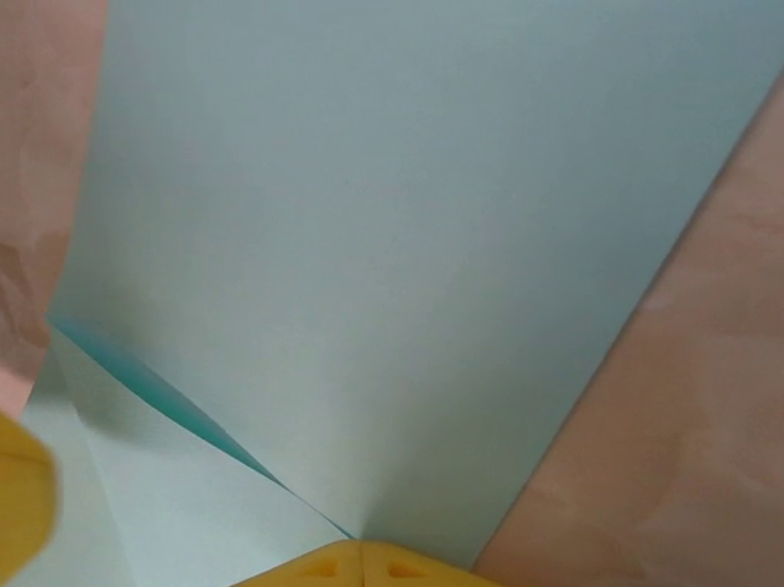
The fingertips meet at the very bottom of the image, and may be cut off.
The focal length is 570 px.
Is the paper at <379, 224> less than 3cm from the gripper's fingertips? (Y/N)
N

